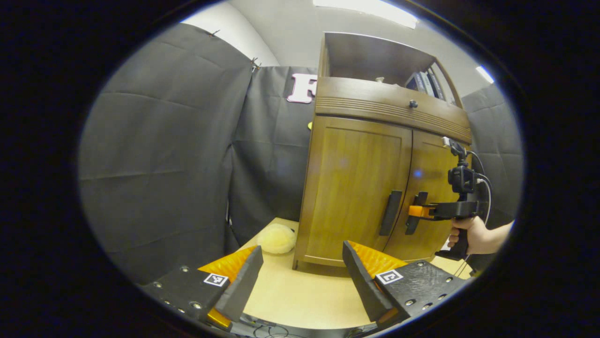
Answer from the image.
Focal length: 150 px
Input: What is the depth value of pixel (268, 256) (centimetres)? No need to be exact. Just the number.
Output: 54
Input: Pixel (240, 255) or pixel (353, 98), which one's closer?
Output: pixel (240, 255)
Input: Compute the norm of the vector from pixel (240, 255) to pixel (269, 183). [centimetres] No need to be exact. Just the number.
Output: 95
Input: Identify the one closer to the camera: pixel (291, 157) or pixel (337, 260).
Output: pixel (337, 260)
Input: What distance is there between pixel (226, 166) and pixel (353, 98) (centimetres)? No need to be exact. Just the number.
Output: 99
